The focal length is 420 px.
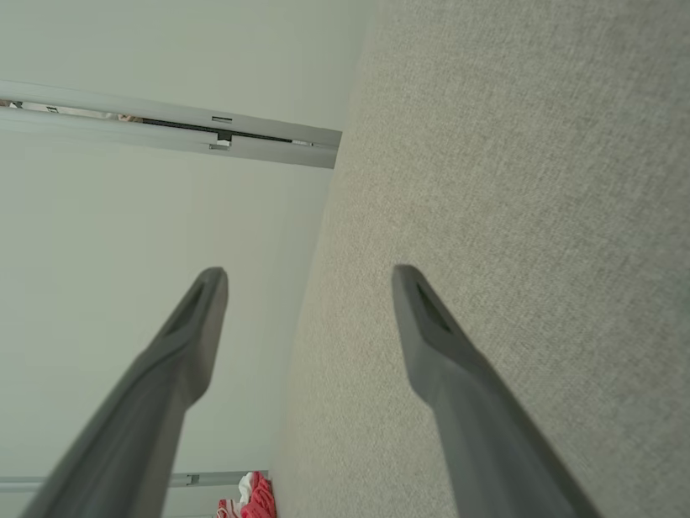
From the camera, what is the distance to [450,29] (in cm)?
23.9

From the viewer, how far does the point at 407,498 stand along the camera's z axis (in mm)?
250

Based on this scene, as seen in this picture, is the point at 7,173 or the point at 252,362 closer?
the point at 7,173

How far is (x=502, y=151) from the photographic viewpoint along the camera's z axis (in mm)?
194

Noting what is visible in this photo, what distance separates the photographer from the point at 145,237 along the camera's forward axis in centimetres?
76.7

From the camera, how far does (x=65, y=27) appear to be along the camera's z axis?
1.895 feet

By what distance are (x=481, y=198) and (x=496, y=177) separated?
0.040 feet

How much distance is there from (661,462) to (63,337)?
3.248 feet

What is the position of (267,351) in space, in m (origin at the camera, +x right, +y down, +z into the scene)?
(-0.187, 0.224, 0.999)

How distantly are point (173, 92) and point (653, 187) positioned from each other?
2.331ft

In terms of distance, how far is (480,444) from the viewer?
2.77 inches

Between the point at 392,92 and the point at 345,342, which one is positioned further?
the point at 345,342

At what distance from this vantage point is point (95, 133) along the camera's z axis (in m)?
0.649

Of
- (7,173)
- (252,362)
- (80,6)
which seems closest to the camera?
(80,6)

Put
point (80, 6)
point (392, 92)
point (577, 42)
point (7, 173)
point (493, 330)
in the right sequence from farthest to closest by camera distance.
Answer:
point (7, 173) → point (80, 6) → point (392, 92) → point (493, 330) → point (577, 42)

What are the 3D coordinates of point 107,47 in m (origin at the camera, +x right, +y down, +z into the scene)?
(-0.379, -0.341, 0.610)

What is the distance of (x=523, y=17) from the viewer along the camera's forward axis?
0.187 m

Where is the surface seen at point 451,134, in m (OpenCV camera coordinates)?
(0.057, -0.067, 0.231)

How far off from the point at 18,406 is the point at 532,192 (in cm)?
115.9

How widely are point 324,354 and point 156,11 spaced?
23.17 inches

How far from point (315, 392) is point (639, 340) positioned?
329 millimetres

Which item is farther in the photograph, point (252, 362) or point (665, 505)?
point (252, 362)

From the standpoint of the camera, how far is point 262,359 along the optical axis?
3.312 feet
